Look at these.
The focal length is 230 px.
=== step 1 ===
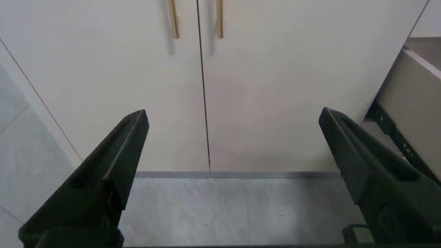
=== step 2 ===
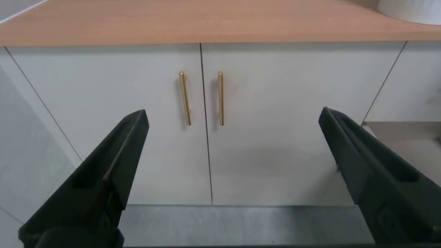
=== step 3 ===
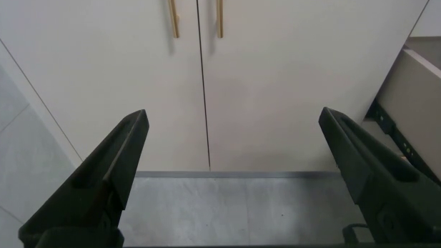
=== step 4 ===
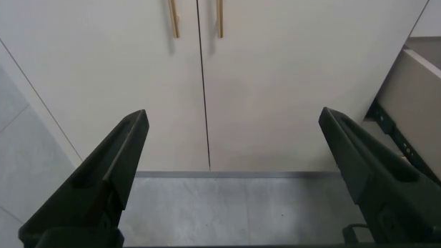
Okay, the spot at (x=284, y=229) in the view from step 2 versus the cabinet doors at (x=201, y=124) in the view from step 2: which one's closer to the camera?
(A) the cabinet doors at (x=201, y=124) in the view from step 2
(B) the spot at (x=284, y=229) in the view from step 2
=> A
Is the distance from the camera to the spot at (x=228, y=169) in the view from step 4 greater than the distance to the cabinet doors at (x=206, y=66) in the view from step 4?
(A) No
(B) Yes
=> B
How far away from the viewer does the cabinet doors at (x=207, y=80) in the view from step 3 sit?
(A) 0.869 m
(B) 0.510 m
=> B
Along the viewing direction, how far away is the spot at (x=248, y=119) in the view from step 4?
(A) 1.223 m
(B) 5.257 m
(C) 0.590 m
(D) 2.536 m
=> C
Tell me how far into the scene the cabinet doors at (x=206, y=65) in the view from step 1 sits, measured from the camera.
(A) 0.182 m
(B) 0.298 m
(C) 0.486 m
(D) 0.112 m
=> C
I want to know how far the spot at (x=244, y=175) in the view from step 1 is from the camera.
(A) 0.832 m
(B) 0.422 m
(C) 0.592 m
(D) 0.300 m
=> A
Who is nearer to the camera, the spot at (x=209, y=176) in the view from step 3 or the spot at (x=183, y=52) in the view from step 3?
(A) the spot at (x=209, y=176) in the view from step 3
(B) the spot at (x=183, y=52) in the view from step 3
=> B
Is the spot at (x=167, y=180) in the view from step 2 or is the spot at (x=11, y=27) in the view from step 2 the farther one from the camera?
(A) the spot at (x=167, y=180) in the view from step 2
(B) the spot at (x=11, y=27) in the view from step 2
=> A
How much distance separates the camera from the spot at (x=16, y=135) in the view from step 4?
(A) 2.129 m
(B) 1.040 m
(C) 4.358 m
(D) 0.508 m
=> D
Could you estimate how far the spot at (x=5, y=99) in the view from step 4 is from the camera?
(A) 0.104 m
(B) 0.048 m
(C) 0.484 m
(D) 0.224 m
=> C
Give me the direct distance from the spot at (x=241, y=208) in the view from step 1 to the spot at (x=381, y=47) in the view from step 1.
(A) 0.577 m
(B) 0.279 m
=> A
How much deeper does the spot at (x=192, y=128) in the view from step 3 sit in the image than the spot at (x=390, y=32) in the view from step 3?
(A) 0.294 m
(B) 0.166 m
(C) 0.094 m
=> B
